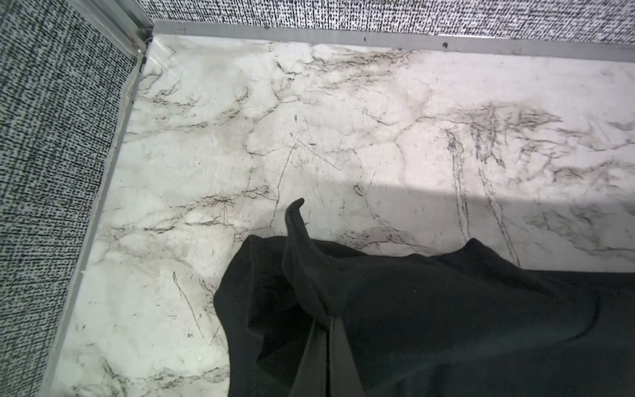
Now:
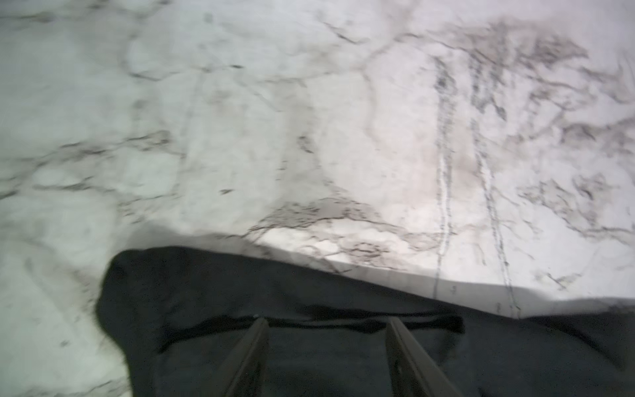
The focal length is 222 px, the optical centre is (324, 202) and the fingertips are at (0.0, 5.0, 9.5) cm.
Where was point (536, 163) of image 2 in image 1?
[536, 198]
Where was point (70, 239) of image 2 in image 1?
[202, 258]
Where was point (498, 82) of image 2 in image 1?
[495, 142]
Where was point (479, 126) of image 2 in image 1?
[485, 173]
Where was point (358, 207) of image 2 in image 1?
[398, 233]
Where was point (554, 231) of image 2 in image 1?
[563, 250]
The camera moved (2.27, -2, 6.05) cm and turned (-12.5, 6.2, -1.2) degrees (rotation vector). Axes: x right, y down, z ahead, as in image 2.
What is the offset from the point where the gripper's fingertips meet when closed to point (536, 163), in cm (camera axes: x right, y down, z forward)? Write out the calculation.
Match in image 1: (536, 198)
Lens distortion: small
Without the rotation = (536, 198) rotated by (12.5, -6.2, 1.2) degrees = (499, 155)
Shift in x = 499 - 536 = -37 px
Pixels from centre = 499 - 324 = 175 px
Depth = (focal length · move right - pixels from centre · move ahead) / shift = (222 · 2.27 - 175 · 6.05) / (-37) = (503.94 - 1058.75) / (-37) = -554.81 / (-37) = 15.0 cm
Right of the camera ≈ 14.3 cm
Down from the camera ≈ -2.4 cm
From the fingertips = (right, down, depth) - fingertips = (14.3, -2.4, 15.0) - (0.0, 5.0, 9.5) = (14.3, -7.4, 5.5) cm
Between the fingers? no
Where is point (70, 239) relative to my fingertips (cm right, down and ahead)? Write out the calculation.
Match in image 1: (202, 258)
Lens distortion: small
Without the rotation = (202, 258) rotated by (12.5, -6.2, 1.2) degrees = (172, 208)
Shift in x = 172 - 70 = 102 px
Pixels from centre = 172 - 324 = -152 px
Depth = (focal length · move right - pixels from centre · move ahead) / shift = (222 · 2.27 - (-152) · 6.05) / 102 = (503.94 - (-919.6)) / 102 = 1423.54 / 102 = 14.0 cm
Right of the camera = (x - centre x) · depth / focal length = (70 - 324) · 14.0 / 222 = -16.0 cm
Down from the camera = (y - centre y) · depth / focal length = (239 - 202) · 14.0 / 222 = 2.3 cm
From the fingertips = (right, down, depth) - fingertips = (-16.0, 2.3, 14.0) - (0.0, 5.0, 9.5) = (-16.0, -2.7, 4.5) cm
Between the fingers? no
